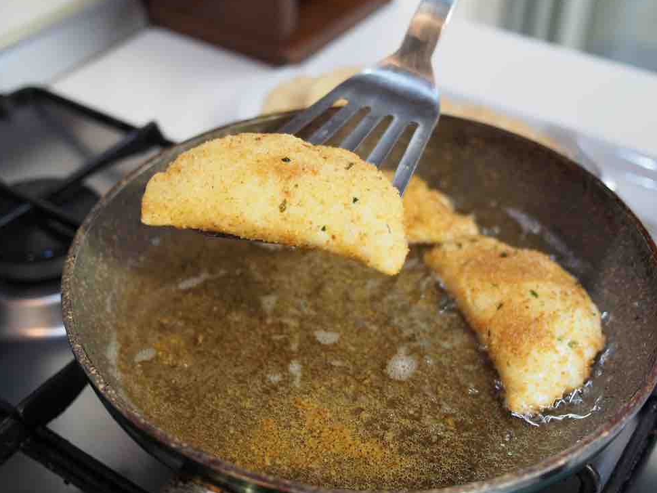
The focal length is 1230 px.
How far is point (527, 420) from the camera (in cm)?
53.4
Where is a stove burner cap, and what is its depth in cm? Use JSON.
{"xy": [28, 233], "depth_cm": 62.9}
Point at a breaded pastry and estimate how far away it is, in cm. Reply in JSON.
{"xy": [282, 196], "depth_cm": 52.8}
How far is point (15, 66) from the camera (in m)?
0.785
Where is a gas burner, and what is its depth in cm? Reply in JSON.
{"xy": [11, 272], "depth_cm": 61.1}
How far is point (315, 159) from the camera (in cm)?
53.1
